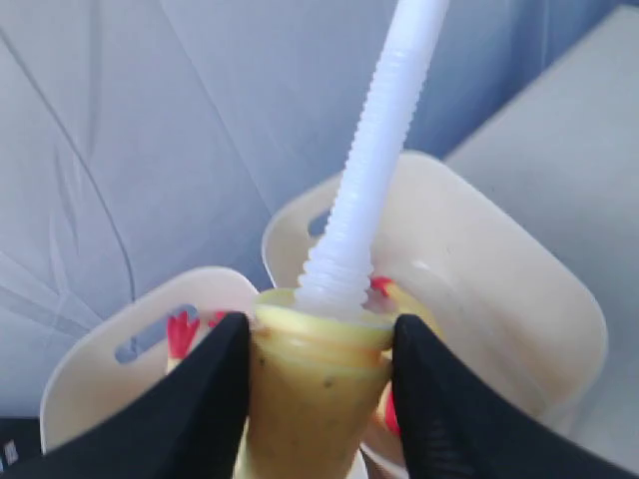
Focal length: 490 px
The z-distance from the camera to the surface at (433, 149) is 32.3 in.
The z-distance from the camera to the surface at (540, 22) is 32.0 in.
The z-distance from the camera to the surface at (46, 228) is 19.3 in.
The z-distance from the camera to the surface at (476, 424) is 2.9 in.
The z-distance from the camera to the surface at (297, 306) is 4.1 in.
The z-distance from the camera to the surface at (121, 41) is 17.3 in.
